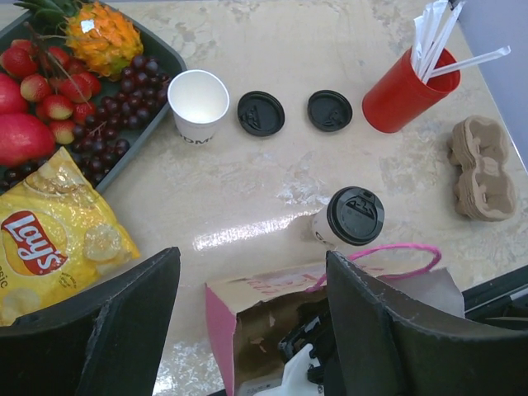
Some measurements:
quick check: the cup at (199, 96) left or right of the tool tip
left
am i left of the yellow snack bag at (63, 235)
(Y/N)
N
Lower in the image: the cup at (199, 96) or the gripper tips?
the gripper tips
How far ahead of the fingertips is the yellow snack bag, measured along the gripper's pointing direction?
~15.5 cm
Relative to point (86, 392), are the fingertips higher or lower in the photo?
higher
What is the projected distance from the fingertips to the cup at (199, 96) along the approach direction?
~35.3 cm
